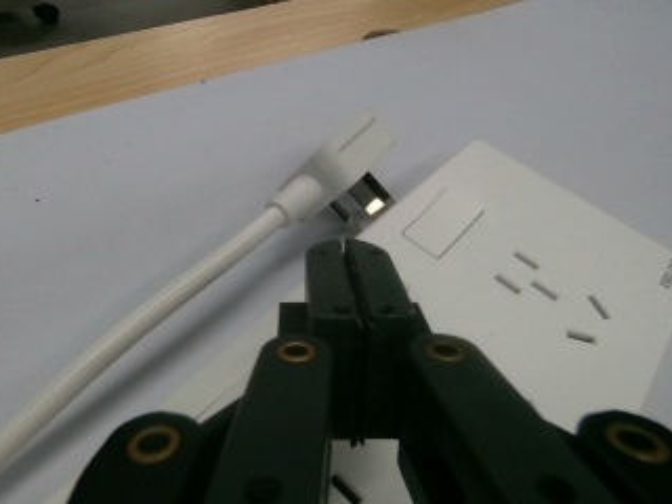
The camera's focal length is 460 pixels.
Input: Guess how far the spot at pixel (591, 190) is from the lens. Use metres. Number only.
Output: 0.212
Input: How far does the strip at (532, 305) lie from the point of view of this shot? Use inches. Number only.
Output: 5.3
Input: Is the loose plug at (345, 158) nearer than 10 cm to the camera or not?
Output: No
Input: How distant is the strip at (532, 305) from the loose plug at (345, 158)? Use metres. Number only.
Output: 0.070
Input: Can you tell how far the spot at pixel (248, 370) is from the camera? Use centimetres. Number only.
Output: 10.2
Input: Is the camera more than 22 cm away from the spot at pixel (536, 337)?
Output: No
